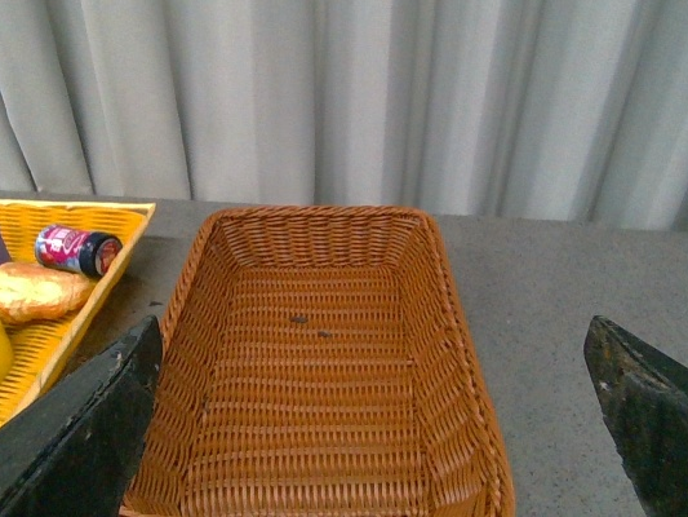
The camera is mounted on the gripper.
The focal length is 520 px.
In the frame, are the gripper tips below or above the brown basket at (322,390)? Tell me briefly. In the frame, the gripper tips are above the brown basket at (322,390).
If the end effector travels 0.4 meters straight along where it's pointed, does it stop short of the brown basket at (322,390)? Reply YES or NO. NO.
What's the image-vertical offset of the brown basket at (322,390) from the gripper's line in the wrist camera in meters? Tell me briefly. Estimate: 0.26 meters down.
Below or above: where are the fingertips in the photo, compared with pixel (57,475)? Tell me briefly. In the photo, the fingertips are above pixel (57,475).
